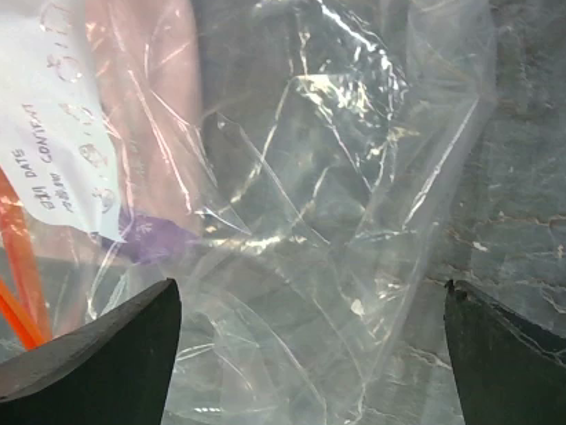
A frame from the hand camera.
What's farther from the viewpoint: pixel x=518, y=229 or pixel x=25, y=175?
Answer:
pixel x=25, y=175
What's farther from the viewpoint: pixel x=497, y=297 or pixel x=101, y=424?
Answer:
pixel x=497, y=297
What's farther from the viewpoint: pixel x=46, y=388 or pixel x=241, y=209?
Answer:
pixel x=241, y=209
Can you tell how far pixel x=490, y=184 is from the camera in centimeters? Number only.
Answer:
19.2
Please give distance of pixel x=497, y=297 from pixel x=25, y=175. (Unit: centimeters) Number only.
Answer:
18.8
